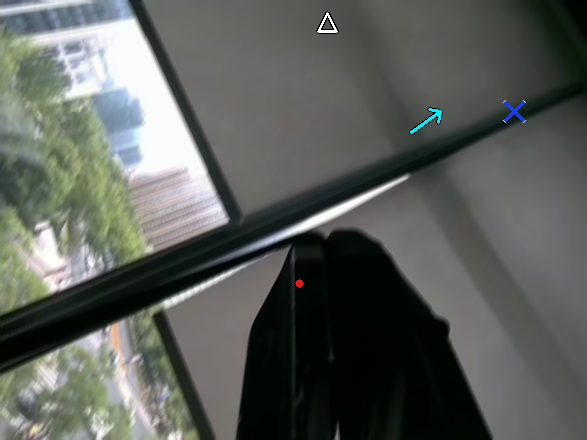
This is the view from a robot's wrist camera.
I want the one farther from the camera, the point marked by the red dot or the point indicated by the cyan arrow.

point indicated by the cyan arrow

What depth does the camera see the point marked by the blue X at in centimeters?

82.4

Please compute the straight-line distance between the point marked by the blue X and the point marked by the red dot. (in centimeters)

94.9

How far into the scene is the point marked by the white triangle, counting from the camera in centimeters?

77.8

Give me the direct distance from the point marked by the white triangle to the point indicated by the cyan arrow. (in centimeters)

31.4

